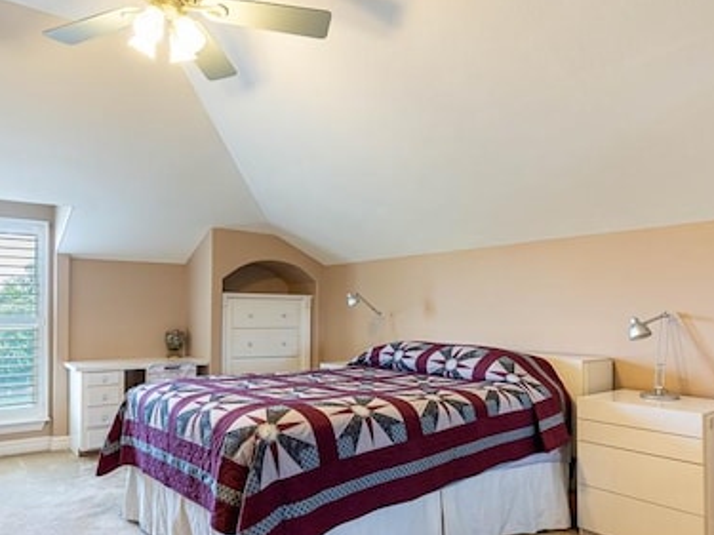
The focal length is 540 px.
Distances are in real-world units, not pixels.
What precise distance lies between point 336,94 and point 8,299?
3355 millimetres

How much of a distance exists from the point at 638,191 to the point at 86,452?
444 centimetres

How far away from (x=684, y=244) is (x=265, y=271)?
396cm

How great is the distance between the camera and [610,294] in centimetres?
344

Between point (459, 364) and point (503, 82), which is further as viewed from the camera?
point (459, 364)

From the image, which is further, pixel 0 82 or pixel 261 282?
pixel 261 282

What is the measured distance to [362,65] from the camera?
2.94m

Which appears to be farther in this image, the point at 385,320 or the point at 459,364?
the point at 385,320

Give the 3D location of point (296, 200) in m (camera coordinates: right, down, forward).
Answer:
(-0.52, -0.54, 4.56)

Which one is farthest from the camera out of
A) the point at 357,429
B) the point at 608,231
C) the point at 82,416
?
the point at 82,416

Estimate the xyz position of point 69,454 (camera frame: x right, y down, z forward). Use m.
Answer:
(-2.47, 1.60, 4.41)

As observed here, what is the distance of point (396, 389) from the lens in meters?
2.95

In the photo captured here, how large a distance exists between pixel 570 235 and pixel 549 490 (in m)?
1.64

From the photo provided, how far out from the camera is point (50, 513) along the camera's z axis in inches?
122

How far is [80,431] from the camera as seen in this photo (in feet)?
14.0

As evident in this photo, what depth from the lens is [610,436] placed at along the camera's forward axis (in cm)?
281

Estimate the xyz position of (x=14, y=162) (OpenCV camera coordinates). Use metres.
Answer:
(-2.41, -0.73, 3.74)

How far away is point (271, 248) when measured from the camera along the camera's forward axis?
17.6 ft

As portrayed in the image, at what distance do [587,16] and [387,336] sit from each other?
3.18 meters

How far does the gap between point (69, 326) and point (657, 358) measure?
4.58 meters

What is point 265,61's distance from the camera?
3195 mm

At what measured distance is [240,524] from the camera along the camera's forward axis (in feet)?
5.95

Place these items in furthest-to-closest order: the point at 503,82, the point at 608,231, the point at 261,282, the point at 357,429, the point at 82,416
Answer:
1. the point at 261,282
2. the point at 82,416
3. the point at 608,231
4. the point at 503,82
5. the point at 357,429
